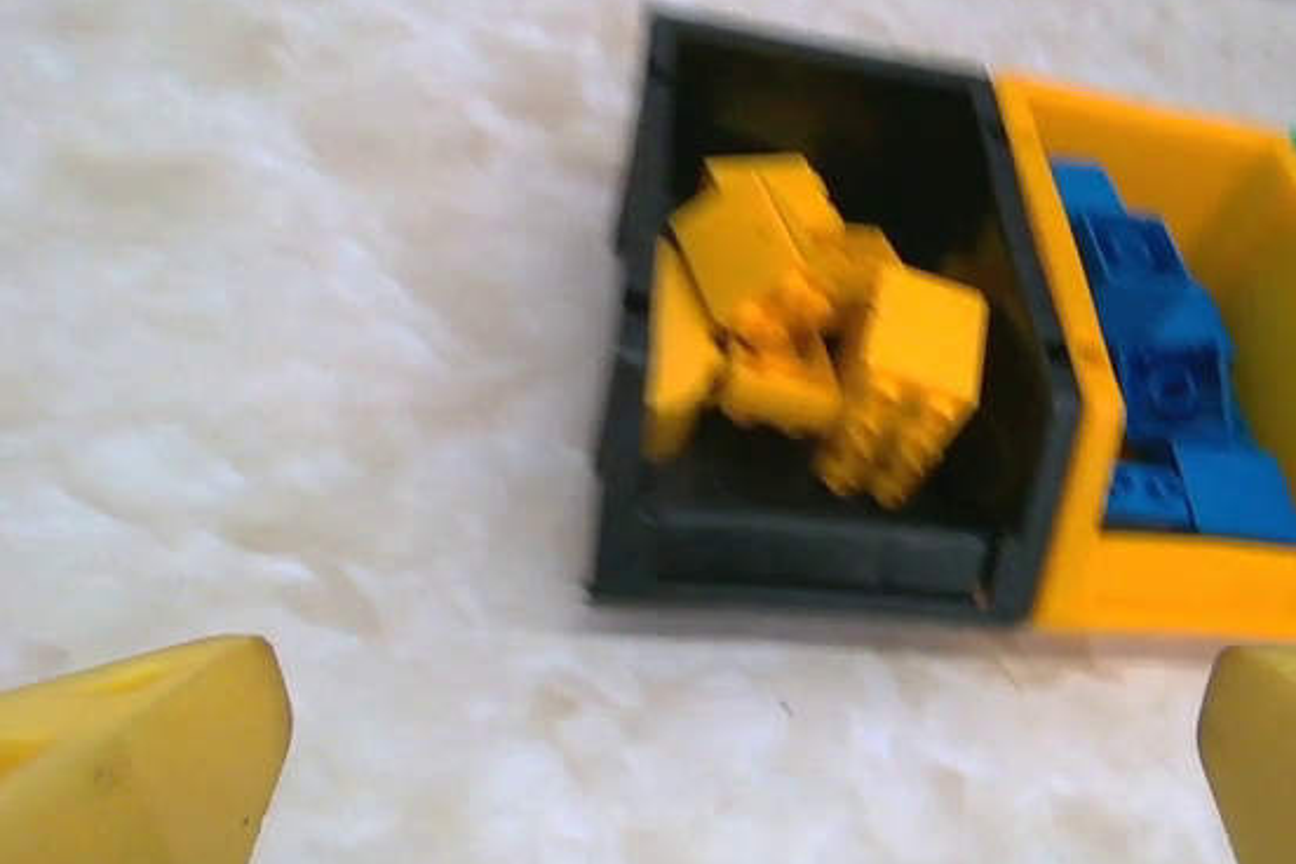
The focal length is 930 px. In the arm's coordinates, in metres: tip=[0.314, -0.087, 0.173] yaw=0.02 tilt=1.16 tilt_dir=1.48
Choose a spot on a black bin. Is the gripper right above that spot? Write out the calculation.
Black bin: at (775, 557)
Where the gripper would land: below the image
Gap right in the image ≈ 0.040 m
Gap up in the image ≈ 0.078 m
Image right, in the arm's axes = (cos(yaw), sin(yaw)) = (cos(0.02), sin(0.02)) = (1.000, 0.020)
Image up, in the arm's axes = (-sin(yaw), cos(yaw)) = (-0.020, 1.000)
Move = gap right * image right + gap up * image up = 0.040 * (1.000, 0.020) + 0.078 * (-0.020, 1.000) = (0.038, 0.079) m
Goal = tip + move = (0.314, -0.087) + (0.038, 0.079) = (0.352, -0.008) m
Distance to move = sqrt(0.038^2 + 0.079^2) = 0.088 m
Lined up (within 0.02 m)? 0.088 >= 0.02, so no
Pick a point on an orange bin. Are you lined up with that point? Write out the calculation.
Orange bin: at (1222, 581)
Where the gripper would land: below the image
Gap right in the image ≈ 0.169 m
Gap up in the image ≈ 0.084 m
Image right, in the arm's axes = (cos(yaw), sin(yaw)) = (cos(0.02), sin(0.02)) = (1.000, 0.020)
Image up, in the arm's axes = (-sin(yaw), cos(yaw)) = (-0.020, 1.000)
Move = gap right * image right + gap up * image up = 0.169 * (1.000, 0.020) + 0.084 * (-0.020, 1.000) = (0.167, 0.087) m
Goal = tip + move = (0.314, -0.087) + (0.167, 0.087) = (0.481, 0.000) m
Distance to move = sqrt(0.167^2 + 0.087^2) = 0.188 m
Lined up (within 0.02 m)? 0.188 >= 0.02, so no
